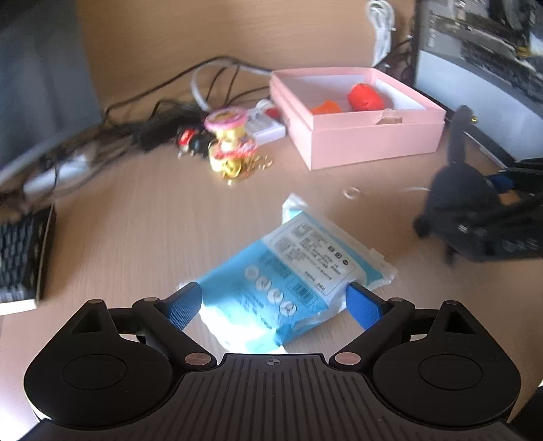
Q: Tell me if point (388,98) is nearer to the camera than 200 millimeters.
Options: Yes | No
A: No
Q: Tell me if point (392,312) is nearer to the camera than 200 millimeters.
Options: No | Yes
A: Yes
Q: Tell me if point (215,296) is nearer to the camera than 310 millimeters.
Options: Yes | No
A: Yes
